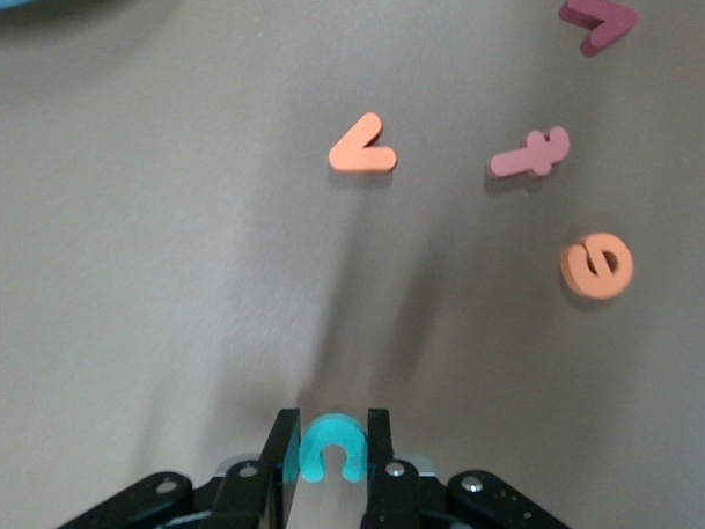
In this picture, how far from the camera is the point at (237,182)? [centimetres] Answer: 17.7 cm
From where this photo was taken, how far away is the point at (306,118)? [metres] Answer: 0.178 m
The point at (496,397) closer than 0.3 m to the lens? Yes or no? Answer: yes
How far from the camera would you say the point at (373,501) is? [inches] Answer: 3.8 in
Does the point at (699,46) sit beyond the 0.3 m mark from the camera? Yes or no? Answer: no
